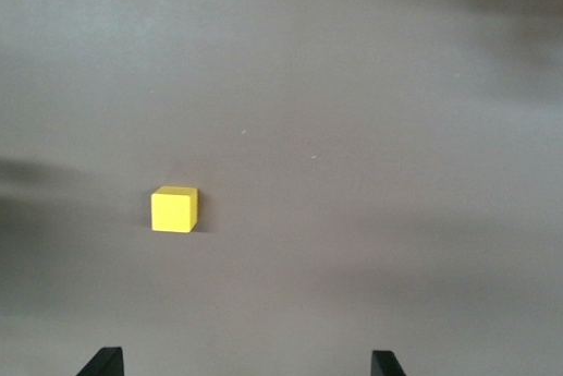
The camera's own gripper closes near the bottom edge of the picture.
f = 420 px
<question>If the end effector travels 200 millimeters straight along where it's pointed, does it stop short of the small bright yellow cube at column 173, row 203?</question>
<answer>Yes.</answer>
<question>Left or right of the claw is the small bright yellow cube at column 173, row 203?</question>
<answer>That's left.</answer>
